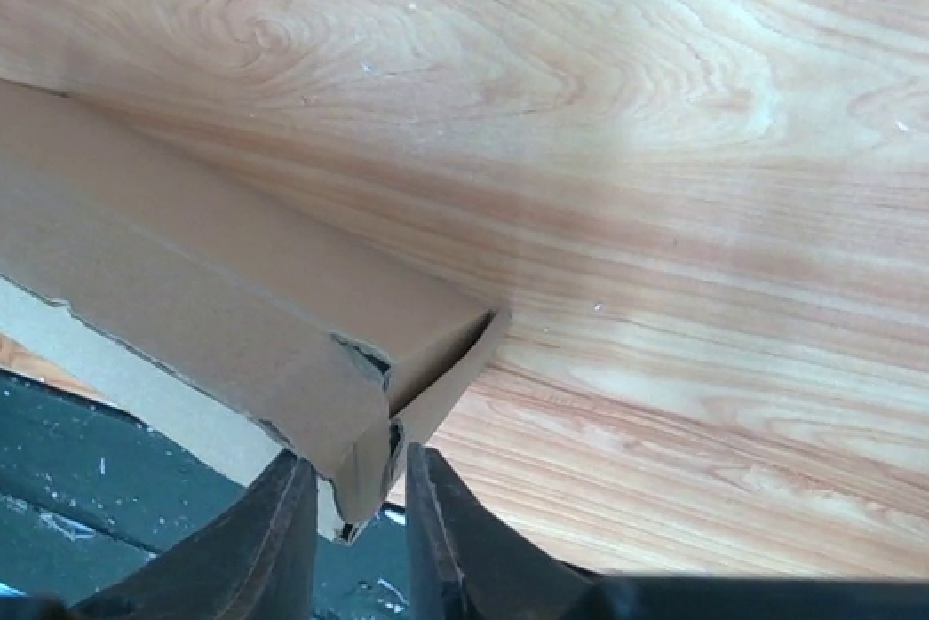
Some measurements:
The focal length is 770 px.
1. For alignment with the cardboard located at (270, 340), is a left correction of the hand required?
yes
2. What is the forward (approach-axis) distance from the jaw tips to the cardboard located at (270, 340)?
26mm
